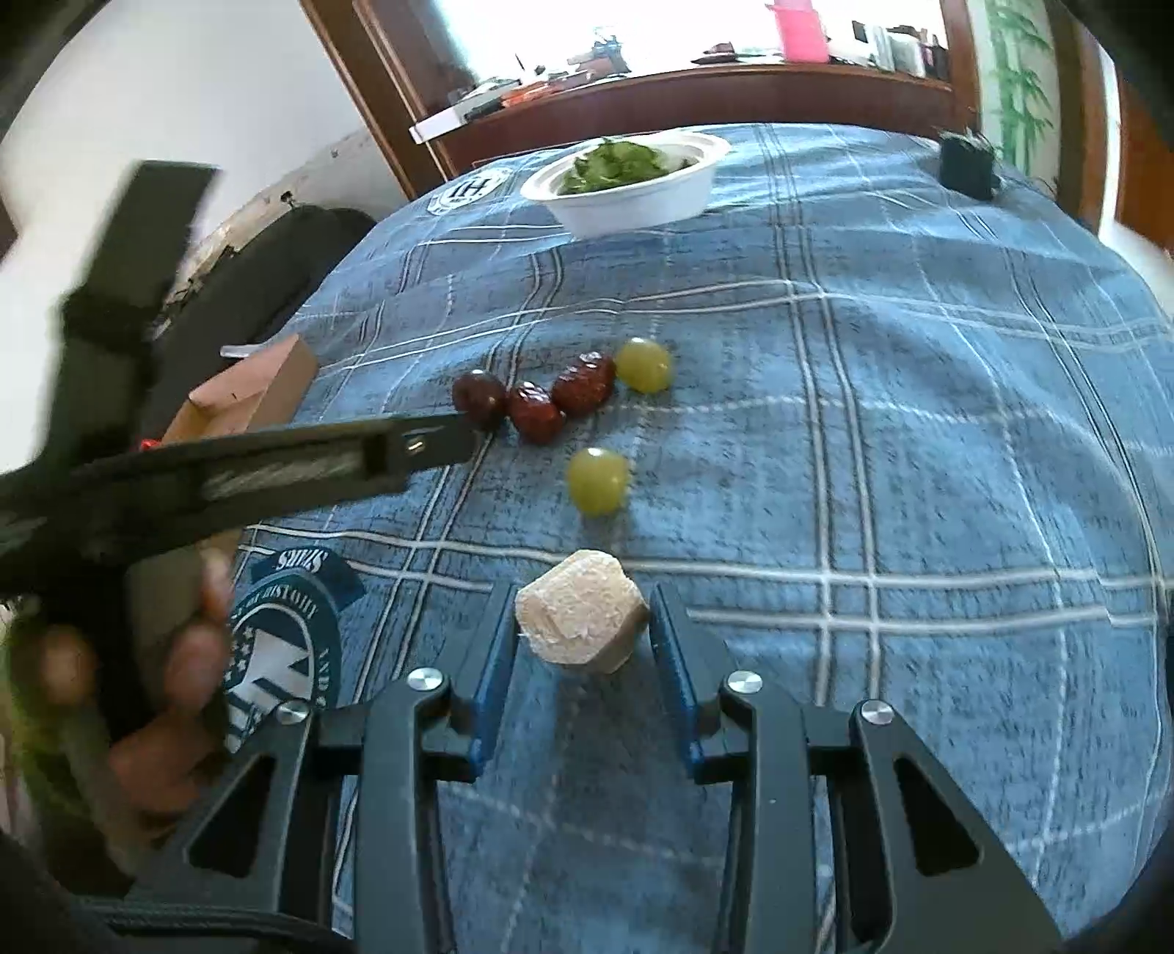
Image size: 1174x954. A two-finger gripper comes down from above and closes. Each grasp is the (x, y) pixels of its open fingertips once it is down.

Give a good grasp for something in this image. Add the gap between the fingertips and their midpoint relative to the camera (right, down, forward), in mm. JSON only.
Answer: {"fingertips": [[546, 517], [659, 461]], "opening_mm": 45, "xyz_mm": [7, 2, 160]}

